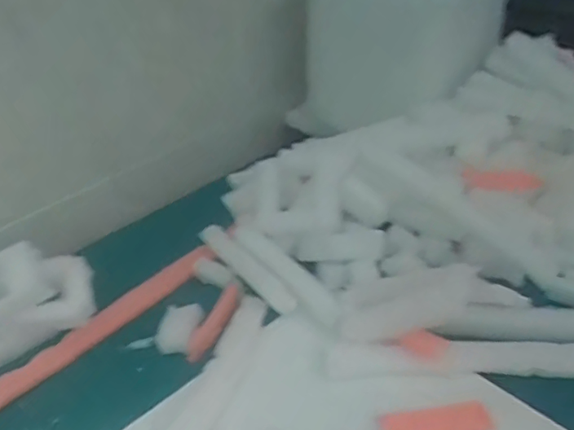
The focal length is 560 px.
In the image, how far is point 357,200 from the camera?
635 millimetres

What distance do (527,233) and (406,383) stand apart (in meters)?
0.225

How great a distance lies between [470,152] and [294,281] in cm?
31.1

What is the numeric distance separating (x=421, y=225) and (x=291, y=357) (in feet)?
0.690

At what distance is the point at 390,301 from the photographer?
1.756 ft

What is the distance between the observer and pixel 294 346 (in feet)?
1.722

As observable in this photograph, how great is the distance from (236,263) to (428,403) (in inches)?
9.46

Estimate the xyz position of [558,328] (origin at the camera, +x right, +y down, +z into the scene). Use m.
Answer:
(0.253, 0.106, 0.525)

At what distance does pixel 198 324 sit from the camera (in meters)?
0.562

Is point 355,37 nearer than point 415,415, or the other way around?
point 415,415

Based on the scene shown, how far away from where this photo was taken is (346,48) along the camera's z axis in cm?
85.0

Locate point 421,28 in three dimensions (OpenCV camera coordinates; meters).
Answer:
(0.161, -0.223, 0.671)

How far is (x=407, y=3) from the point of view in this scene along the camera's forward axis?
2.112ft

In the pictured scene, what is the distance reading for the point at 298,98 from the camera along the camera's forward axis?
86.9cm

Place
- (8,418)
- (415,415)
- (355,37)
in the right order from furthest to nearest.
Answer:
(355,37)
(8,418)
(415,415)

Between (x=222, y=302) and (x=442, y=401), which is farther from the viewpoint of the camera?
(x=222, y=302)

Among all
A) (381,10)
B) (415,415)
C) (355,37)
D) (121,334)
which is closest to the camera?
(415,415)

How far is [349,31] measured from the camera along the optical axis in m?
0.814

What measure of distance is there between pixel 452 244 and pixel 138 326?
343 mm

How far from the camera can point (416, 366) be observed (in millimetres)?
499

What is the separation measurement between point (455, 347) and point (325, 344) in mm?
116

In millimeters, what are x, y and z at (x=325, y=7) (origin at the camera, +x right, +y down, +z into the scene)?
(57, -305, 830)

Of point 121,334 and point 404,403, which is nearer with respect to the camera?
point 404,403
